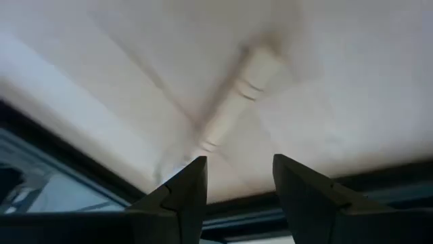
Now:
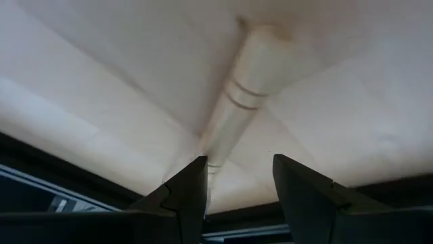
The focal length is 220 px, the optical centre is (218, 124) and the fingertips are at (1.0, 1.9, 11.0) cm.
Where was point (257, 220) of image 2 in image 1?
[234, 212]
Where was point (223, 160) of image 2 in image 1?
[214, 153]
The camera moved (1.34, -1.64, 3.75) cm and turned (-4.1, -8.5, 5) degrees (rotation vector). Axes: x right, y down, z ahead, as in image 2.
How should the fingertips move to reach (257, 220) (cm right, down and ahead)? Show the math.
Match in image 1: (234, 212)
Lens distortion: small
With the camera's turn undone = (234, 212) rotated by (4.1, 8.5, -5) degrees = (274, 193)
Disparity in y = 193 - 220 = -27 px
Pixels from centre = 193 - 124 = 69 px
Depth = (focal length * move down - pixels from centre * move ahead) / disparity = (220 * (-1.64) - 69 * 3.75) / (-27) = (-360.8 - 258.75) / (-27) = -619.55 / (-27) = 22.9 cm
Right of the camera: about 4.2 cm
Down from the camera: about 10.2 cm
From the fingertips = (right, down, depth) - fingertips = (4.2, 10.2, 22.9) - (1.0, 1.9, 11.0) = (3.2, 8.3, 11.9) cm
Is that point where the fingertips would close? no
